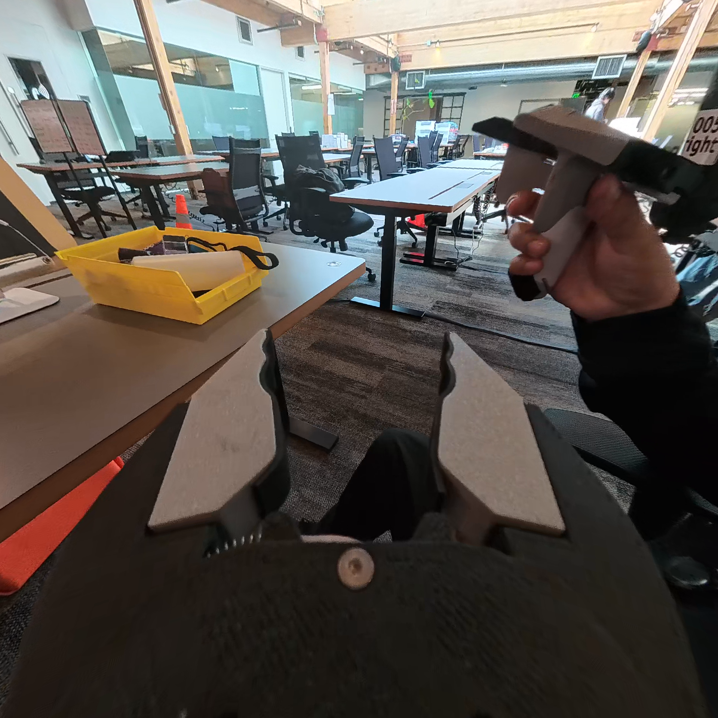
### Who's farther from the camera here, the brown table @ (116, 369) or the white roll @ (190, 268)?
The white roll.

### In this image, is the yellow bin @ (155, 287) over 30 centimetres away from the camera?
Yes.

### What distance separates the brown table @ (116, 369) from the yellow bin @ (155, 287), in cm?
14.9 centimetres.

